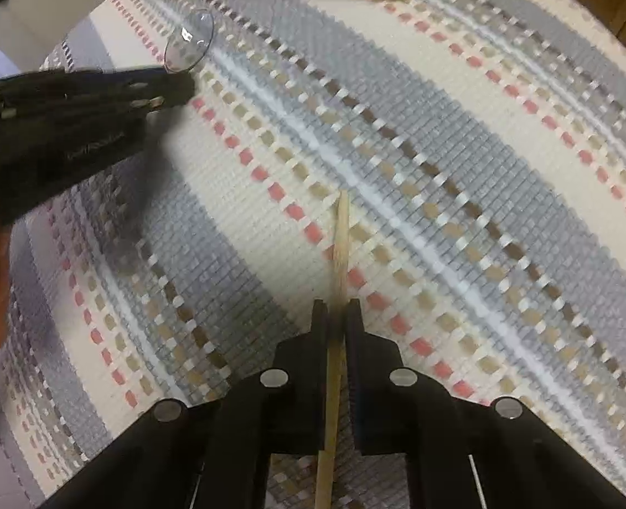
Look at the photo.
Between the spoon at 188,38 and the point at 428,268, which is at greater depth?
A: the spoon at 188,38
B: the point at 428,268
A
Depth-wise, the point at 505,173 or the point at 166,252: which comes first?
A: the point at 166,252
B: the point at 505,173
B
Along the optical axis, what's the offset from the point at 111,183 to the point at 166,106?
-0.024 m
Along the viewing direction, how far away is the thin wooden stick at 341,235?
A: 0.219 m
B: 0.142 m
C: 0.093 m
B
